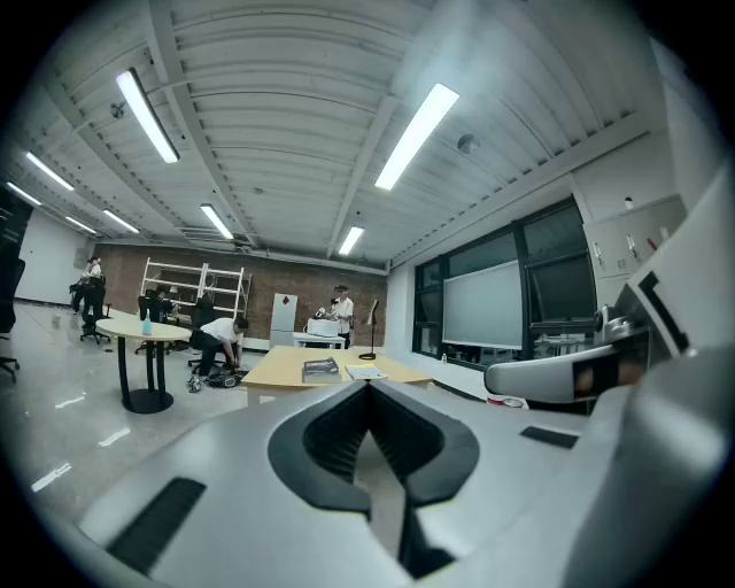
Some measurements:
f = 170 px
Question: When you look at this picture and think about how far things are from the camera, which would you say is nearer, pixel x=492, y=345 or pixel x=454, y=299?
Answer: pixel x=492, y=345

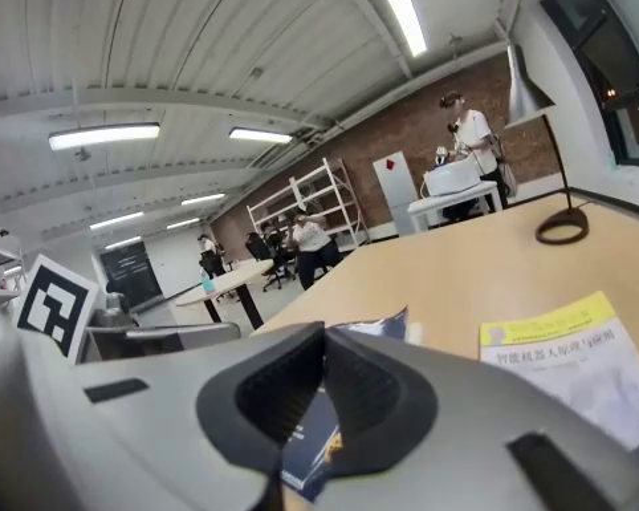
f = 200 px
Question: When you look at this picture and think about how far things are from the camera, which would you say is nearer, pixel x=351, y=140 or pixel x=232, y=244?
Answer: pixel x=351, y=140

